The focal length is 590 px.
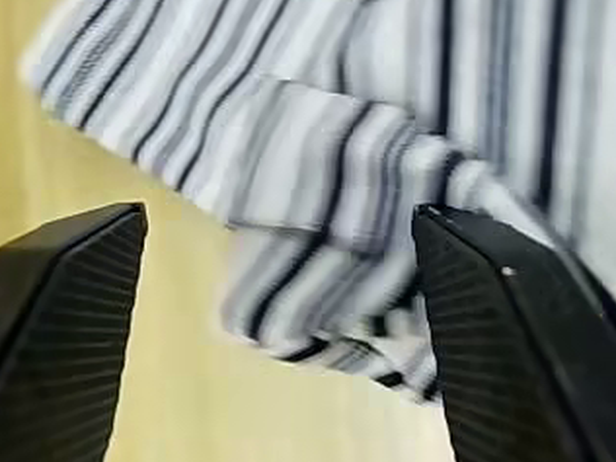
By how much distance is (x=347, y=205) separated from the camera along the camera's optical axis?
125 millimetres

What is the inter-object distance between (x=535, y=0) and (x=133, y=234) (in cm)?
8.9

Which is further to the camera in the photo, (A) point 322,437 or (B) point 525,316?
(A) point 322,437

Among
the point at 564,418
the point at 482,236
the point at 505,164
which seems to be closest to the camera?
the point at 564,418

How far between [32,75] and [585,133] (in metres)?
0.163

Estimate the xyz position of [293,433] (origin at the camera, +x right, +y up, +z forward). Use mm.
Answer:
(-4, -49, 148)

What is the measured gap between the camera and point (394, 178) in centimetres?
12.1

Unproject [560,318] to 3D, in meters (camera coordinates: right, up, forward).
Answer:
(0.027, -0.009, 0.064)

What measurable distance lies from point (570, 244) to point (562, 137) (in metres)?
0.021

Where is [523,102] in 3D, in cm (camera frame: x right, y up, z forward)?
(4.3, 2.6, 11.7)

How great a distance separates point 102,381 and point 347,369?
0.064m

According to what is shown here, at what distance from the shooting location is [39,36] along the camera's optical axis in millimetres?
184

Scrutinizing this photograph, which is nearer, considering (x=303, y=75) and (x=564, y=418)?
(x=564, y=418)

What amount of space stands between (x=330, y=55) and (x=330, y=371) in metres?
0.073

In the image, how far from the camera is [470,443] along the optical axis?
7.7 cm

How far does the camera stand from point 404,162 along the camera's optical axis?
121mm

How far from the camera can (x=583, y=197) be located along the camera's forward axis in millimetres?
113

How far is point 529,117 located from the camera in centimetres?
11.7

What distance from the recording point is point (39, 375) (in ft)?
0.212

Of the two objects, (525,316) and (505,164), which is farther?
(505,164)

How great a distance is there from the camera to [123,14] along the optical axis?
0.167 metres

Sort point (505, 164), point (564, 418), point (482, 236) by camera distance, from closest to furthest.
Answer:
point (564, 418), point (482, 236), point (505, 164)

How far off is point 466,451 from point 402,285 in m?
0.046
